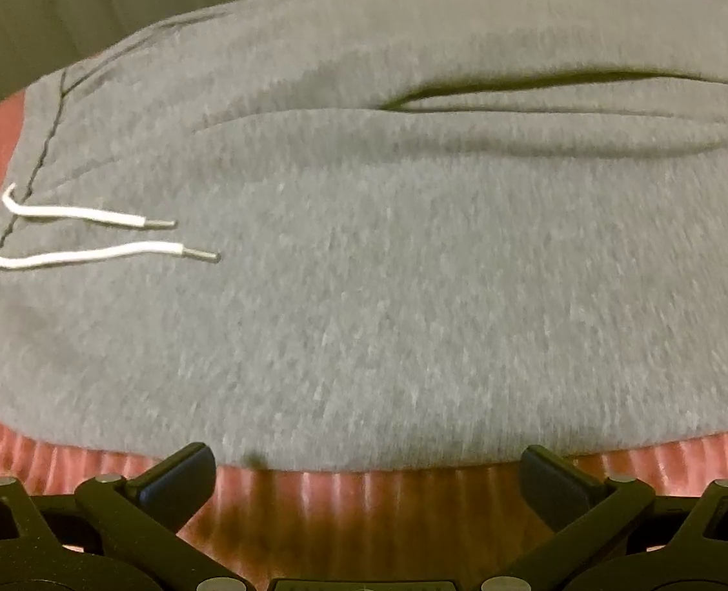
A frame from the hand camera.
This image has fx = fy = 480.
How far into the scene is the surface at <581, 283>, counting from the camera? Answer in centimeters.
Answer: 19.7
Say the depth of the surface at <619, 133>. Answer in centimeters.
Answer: 25.2
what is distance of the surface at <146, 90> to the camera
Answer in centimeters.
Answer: 31.8
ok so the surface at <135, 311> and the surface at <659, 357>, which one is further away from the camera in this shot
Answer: surface at <135, 311>
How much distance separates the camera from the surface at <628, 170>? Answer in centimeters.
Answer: 23.6
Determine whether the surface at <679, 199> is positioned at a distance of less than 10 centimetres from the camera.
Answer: No
